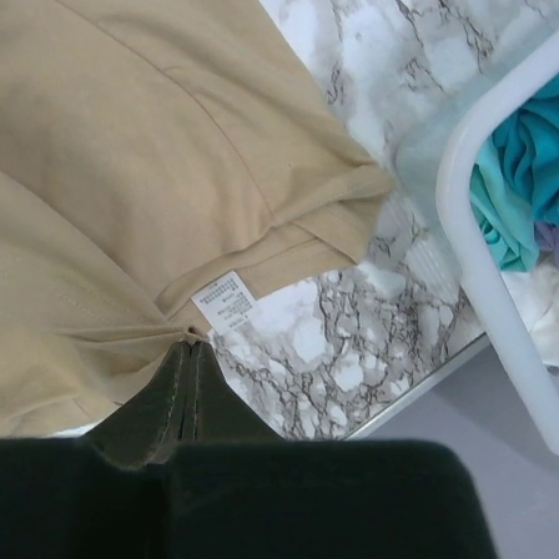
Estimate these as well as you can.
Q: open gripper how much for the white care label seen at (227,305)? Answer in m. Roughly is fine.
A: 0.03 m
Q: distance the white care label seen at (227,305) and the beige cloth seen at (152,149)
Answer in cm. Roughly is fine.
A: 10 cm
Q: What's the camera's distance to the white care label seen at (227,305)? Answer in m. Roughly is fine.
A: 0.29 m
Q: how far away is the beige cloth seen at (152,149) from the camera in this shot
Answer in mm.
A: 260 mm
